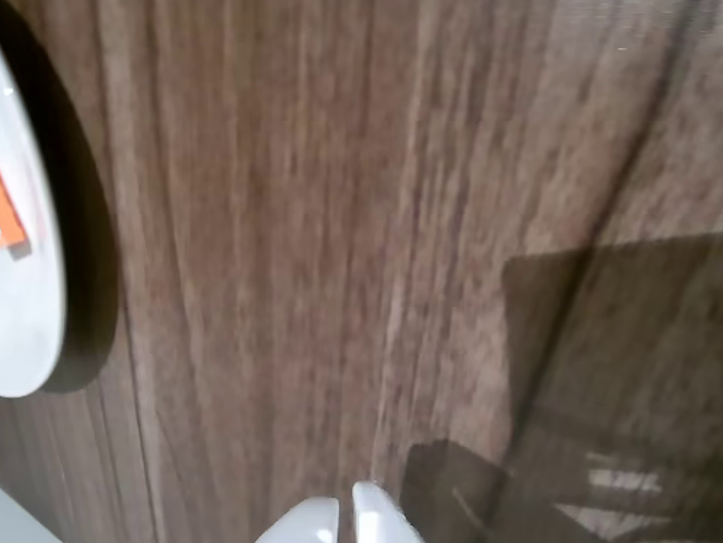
Q: Pixel (x=205, y=418) is further than pixel (x=194, y=53) by how much? Reply in plain English.
A: It's 4.2 cm farther away.
Q: Depth reading at pixel (x=506, y=347)? Reply in plain English.
A: That's 11.9 cm.
Q: What's the distance to pixel (x=547, y=267) from the camera position? Reply in plain English.
A: Pixel (x=547, y=267) sits about 11.1 cm away.
Q: How far from the camera would you say pixel (x=665, y=415) is? Reply in plain English.
A: Around 10.7 cm.
Q: Tell me how far into the scene pixel (x=630, y=449) sits, measured from the camera. Reply in plain English.
A: It's roughly 11.2 cm from the lens.
Q: what is distance between pixel (x=450, y=188) and pixel (x=205, y=418)
Reply in plain English.
A: Close to 12.6 cm.
Q: Estimate how far from the lens pixel (x=450, y=188) is. Reply in plain English.
A: Approximately 11.6 cm.
Q: I want to know how far pixel (x=194, y=53) is from pixel (x=665, y=415). Reply in plain English.
A: 14.2 cm or so.
